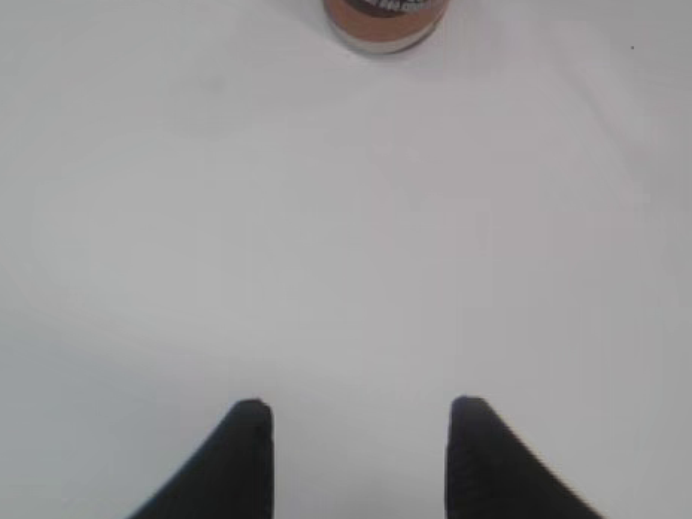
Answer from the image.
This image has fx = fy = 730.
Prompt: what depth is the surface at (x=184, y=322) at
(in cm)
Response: It's about 31.2 centimeters away.

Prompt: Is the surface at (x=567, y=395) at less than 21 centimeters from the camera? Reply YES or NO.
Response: NO

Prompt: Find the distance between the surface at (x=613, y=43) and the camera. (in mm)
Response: Estimated at 357 millimeters.

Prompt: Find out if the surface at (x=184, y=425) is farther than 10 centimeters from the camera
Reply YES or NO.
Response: YES

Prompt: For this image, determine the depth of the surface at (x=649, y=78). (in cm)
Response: Maybe 35.7 centimeters.

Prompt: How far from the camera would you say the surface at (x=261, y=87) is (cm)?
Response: About 33.1 centimeters.

